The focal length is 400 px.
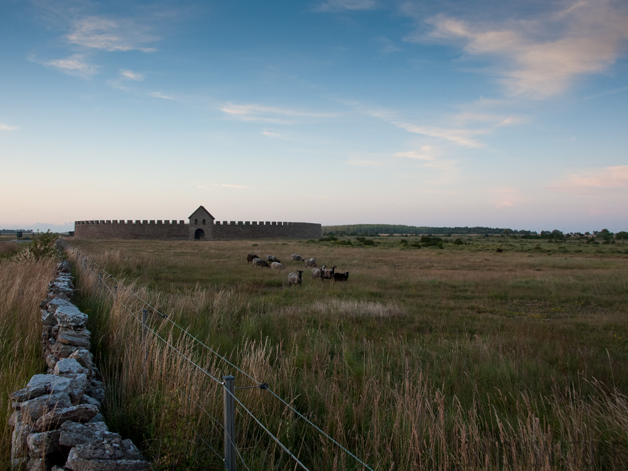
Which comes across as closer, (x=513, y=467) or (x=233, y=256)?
(x=513, y=467)

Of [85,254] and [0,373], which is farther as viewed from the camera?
[85,254]

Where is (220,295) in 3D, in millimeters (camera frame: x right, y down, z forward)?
(-2171, 1403, 9237)

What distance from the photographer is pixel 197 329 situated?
688cm

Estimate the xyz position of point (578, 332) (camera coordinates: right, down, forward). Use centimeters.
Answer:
(561, 205, 838)

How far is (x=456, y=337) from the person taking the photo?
7.39 metres

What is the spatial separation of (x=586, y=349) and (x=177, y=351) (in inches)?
263

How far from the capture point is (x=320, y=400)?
14.2 feet

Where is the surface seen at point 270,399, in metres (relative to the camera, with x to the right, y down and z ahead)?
(-0.45, 1.70, 4.13)

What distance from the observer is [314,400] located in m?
4.37

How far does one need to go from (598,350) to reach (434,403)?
438 cm

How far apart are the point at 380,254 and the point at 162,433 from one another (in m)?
28.9

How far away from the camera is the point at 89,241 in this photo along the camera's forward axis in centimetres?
4786

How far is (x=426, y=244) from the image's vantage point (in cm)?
4578

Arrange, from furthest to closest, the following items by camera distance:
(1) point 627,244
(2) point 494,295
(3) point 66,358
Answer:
(1) point 627,244 → (2) point 494,295 → (3) point 66,358

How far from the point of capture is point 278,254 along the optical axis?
2855 centimetres

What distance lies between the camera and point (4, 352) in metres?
4.98

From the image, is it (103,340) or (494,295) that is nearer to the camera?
(103,340)

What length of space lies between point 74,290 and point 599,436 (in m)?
9.50

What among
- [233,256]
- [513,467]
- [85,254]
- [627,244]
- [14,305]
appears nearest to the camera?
[513,467]

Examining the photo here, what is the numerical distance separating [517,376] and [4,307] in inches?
308

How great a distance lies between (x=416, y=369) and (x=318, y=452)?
1.79 m

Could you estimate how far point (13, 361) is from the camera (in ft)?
15.3
